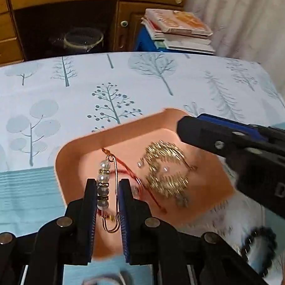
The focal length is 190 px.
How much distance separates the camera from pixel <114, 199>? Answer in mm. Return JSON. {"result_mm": 215}
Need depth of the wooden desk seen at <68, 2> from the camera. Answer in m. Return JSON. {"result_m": 0.67}
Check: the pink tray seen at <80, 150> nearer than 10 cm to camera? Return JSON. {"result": false}
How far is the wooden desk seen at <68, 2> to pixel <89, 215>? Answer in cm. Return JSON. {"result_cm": 94}
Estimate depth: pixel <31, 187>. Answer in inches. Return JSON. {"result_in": 8}
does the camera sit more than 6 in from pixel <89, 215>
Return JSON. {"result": false}
